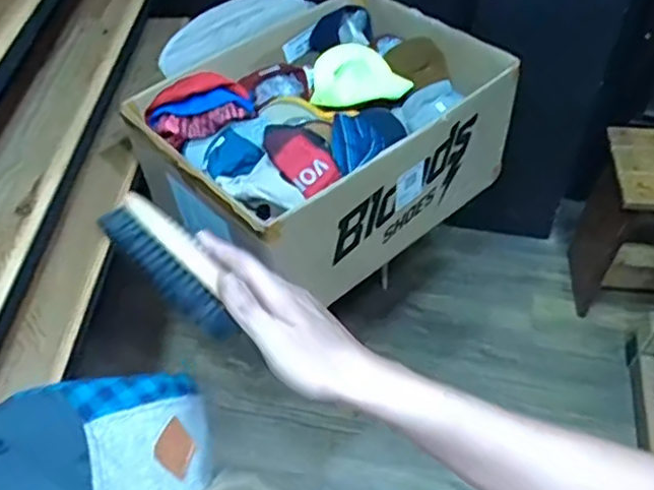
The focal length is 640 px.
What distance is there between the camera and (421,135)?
1204mm

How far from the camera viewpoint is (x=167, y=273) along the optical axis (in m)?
0.463

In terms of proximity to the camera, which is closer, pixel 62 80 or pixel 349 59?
pixel 62 80

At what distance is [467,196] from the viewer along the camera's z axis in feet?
5.038

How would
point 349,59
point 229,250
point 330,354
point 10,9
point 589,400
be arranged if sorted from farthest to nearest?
point 589,400 > point 349,59 > point 10,9 > point 229,250 > point 330,354

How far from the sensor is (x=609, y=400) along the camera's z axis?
1.631 meters

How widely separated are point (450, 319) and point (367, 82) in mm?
821

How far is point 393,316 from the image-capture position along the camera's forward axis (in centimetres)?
187.5

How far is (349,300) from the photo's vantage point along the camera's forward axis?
189.4cm

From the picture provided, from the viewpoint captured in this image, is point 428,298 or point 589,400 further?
point 428,298

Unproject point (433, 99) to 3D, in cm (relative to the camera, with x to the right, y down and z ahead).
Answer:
(23.0, -31.6, 138.7)

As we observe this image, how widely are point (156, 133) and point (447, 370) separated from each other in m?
1.063

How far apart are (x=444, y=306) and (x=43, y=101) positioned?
1.229 m

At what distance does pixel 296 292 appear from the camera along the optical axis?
1.524 feet

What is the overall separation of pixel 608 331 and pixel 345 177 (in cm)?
109.5

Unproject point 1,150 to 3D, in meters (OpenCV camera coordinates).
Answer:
(-0.568, -0.164, 1.113)

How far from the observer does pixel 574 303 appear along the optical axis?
6.143ft

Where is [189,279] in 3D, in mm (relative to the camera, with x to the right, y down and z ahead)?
(-100, 25, 465)

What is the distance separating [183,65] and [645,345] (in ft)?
4.280

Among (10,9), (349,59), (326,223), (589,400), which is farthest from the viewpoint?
(589,400)

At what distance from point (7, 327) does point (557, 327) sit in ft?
4.800

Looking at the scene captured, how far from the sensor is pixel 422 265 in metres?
1.934

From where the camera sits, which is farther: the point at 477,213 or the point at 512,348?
the point at 477,213
